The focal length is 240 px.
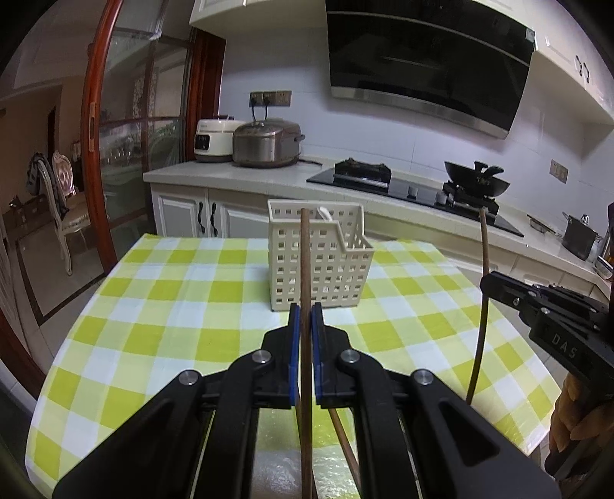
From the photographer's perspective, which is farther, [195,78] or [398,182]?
[195,78]

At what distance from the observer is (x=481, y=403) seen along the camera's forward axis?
20.1 centimetres

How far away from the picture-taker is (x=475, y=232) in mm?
559

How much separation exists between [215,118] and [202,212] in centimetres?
53.4

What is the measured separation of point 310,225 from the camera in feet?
0.930

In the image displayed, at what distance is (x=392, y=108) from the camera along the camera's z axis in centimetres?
96.0

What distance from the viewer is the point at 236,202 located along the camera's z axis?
79.4 cm

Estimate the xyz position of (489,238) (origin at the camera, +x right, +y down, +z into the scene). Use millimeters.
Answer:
(541, -42, 548)

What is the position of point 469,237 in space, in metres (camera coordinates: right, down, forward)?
(0.475, -0.045, 0.572)

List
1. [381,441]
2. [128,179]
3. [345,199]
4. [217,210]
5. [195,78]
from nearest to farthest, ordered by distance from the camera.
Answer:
[381,441] < [345,199] < [217,210] < [128,179] < [195,78]

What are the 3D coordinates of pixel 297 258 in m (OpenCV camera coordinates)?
(-0.011, 0.007, 0.307)

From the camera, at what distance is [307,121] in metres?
1.124

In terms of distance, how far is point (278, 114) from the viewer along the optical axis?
3.768 ft

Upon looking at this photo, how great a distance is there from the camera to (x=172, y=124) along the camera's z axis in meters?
1.094

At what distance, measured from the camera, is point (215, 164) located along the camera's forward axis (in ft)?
3.313

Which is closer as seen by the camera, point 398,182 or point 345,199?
point 345,199

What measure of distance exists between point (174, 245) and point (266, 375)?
512 mm

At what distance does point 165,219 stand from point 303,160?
743mm

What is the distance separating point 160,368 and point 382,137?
4.024ft

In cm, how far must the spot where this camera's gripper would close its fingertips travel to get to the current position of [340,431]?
16.3

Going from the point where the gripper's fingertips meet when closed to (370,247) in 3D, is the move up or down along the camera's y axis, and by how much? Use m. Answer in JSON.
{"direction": "up", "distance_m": 0.043}

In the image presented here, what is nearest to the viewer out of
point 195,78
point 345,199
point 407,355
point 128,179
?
point 407,355

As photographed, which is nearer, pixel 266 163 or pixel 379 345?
pixel 379 345

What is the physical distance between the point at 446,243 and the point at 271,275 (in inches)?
21.98

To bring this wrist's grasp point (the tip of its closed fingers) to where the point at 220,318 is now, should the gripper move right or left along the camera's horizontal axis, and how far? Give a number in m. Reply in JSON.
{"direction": "left", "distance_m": 0.125}

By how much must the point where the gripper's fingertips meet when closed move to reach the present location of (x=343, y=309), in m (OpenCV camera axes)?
(0.059, 0.055, 0.237)

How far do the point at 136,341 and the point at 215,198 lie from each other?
65.8 centimetres
